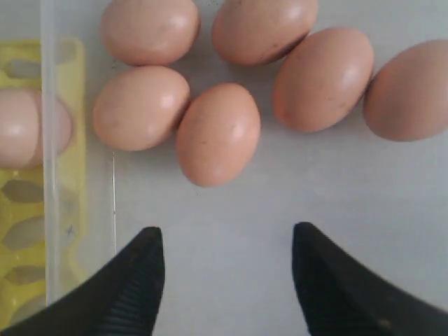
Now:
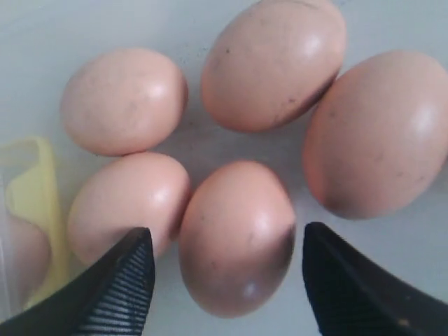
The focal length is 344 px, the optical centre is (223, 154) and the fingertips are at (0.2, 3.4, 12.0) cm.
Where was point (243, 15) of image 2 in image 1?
out of view
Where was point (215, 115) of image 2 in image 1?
[219, 48]
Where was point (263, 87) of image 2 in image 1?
[258, 32]
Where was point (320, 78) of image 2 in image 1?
[296, 34]
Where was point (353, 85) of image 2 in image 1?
[315, 42]
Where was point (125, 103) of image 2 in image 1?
[159, 23]
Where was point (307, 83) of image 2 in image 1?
[287, 36]
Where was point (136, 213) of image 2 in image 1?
[150, 108]
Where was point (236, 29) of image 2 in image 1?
out of view
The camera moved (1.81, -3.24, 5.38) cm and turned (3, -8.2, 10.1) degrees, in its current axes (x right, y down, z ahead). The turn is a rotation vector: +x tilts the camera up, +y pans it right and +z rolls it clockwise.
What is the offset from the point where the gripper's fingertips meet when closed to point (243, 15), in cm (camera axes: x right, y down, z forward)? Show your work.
In image 1: out of view, so can't triangulate
Depth ≈ 11.8 cm
Right of the camera = (x - centre x) × depth / focal length = (243 - 223) × 11.8 / 344 = 0.7 cm
Down from the camera = (y - centre y) × depth / focal length = (15 - 154) × 11.8 / 344 = -4.8 cm
From the fingertips = (right, down, depth) - fingertips = (0.7, -4.8, 11.8) - (0.2, 3.4, 12.0) = (0.5, -8.2, -0.2) cm
If I closed now, would that point be between the fingertips? no
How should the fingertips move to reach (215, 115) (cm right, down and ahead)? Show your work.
In image 1: (219, 48)
Lens distortion: small
Without the rotation = (219, 48) rotated by (-3, 8.2, -10.1) degrees = (251, 65)
Parallax in y = 65 - 115 = -50 px
Pixels from centre = 65 - 154 = -89 px
Depth = (focal length × move down - pixels from centre × move ahead) / parallax = (344 × (-3.24) - (-89) × 5.38) / (-50) = (-1114.56 - (-478.82)) / (-50) = -635.74 / (-50) = 12.7 cm
Right of the camera = (x - centre x) × depth / focal length = (215 - 223) × 12.7 / 344 = -0.3 cm
Down from the camera = (y - centre y) × depth / focal length = (115 - 154) × 12.7 / 344 = -1.4 cm
From the fingertips = (right, down, depth) - fingertips = (-0.3, -1.4, 12.7) - (0.2, 3.4, 12.0) = (-0.5, -4.8, 0.7) cm
If I closed now, would that point be between the fingertips? no
